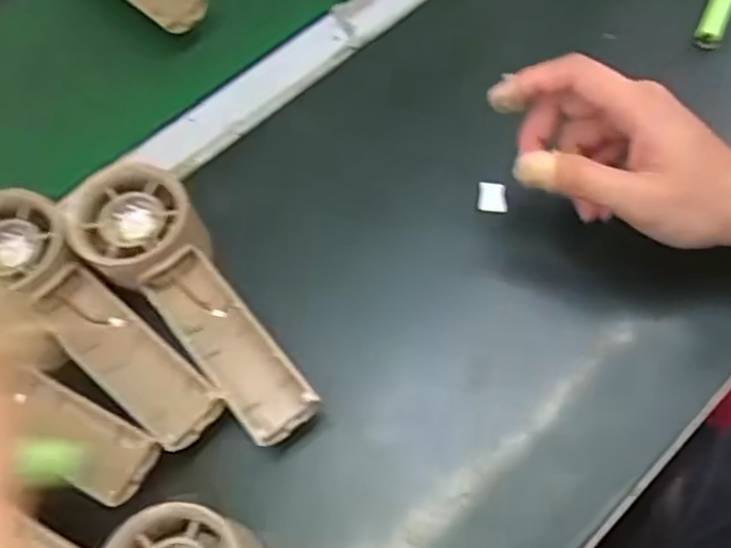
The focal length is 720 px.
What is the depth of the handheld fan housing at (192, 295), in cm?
35.1
